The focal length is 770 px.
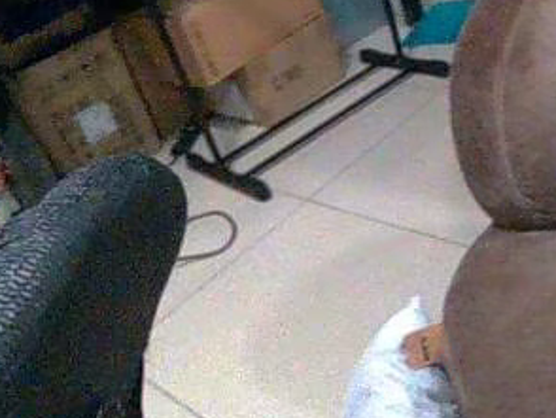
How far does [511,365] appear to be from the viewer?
2.382ft

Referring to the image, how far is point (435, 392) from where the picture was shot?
2.652ft

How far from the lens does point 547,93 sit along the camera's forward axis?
809mm

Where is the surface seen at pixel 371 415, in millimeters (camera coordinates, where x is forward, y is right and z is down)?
(801, 97, 209)

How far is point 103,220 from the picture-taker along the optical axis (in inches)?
3.15

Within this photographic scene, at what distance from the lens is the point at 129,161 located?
3.70 inches

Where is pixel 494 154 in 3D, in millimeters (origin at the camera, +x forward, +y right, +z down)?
(839, 242, -61)

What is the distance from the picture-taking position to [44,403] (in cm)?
7.0

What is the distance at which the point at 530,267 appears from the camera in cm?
82.2

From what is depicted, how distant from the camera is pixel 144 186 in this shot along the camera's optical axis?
0.301 ft

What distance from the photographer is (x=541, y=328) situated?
73.5 cm
